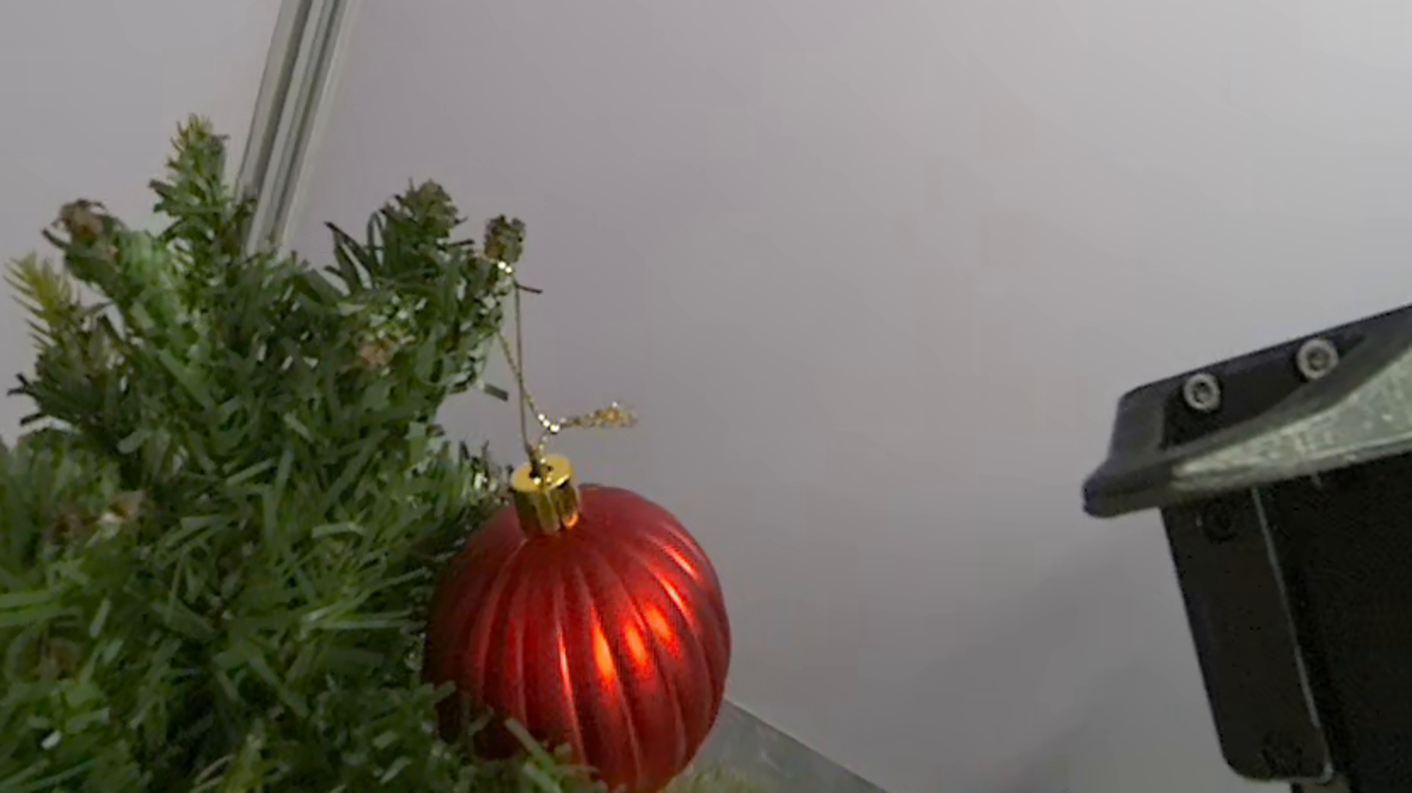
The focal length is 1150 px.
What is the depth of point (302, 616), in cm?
19.8
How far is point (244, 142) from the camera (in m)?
0.861
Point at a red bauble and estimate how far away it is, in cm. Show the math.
Location: (576, 637)
Edge pixels: (452, 572), (723, 697)
Size in the image = sqrt((723 - 452)**2 + (697 - 572)**2) = 298 px
True size ~ 5.3 cm
Depth = focal length * true size / size in the image = 1150 * 5.3 / 298 = 20.5 cm
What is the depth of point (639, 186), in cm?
81.9
